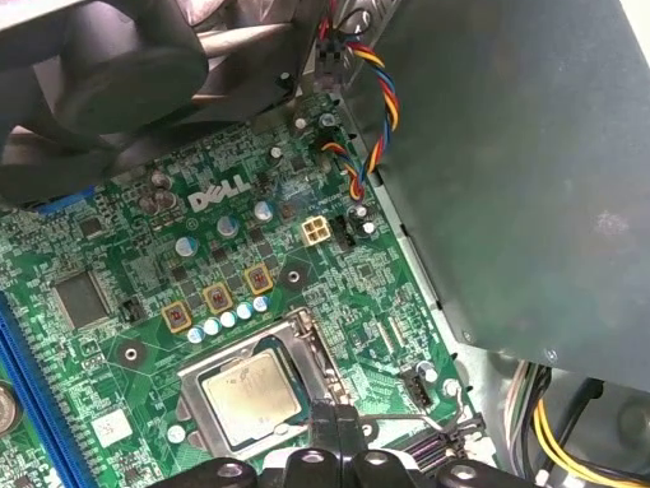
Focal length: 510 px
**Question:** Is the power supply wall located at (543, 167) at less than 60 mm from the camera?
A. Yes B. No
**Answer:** B

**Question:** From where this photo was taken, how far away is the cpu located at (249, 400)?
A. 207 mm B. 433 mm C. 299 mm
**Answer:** A

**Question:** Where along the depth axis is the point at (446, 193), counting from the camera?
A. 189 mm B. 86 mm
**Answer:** A

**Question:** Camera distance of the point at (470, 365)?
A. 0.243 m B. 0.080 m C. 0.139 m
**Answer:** A

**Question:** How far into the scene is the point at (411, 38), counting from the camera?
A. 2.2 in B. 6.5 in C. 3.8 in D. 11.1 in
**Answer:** B

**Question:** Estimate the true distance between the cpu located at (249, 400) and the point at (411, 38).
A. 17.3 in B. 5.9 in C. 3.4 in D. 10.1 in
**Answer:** B

